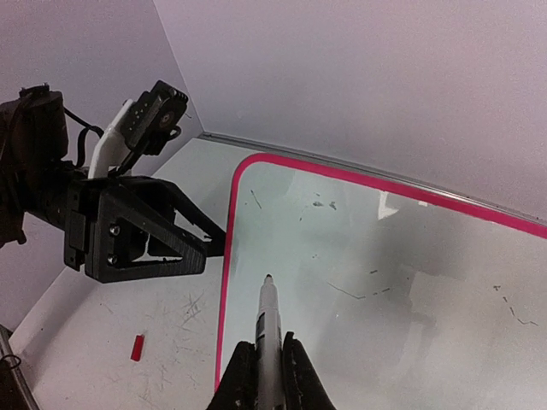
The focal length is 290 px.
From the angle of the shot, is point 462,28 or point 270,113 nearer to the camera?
point 462,28

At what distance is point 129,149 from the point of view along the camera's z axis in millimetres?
197

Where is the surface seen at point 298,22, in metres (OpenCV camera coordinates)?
(0.053, -0.310, 0.430)

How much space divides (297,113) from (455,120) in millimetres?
313

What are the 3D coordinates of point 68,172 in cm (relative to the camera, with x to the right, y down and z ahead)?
(-16.5, -2.7, 20.5)

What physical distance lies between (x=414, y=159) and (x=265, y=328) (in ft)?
1.622

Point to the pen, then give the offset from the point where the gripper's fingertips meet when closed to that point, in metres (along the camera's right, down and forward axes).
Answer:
(267, 307), offset (-0.002, -0.009, 0.024)

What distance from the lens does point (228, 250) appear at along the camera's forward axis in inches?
8.80

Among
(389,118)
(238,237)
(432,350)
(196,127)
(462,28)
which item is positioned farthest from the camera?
(196,127)

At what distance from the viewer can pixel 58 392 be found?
13.50 inches

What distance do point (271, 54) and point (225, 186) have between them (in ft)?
0.924

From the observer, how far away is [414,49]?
1.165ft

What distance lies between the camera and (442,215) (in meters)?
0.138

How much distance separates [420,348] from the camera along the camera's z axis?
0.146 meters

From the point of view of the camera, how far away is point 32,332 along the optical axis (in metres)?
0.436

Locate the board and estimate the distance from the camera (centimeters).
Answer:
(385, 282), 16.0 centimeters

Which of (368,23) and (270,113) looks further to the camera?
(270,113)

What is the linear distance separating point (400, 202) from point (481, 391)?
0.131 meters

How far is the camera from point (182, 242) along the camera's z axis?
179 mm
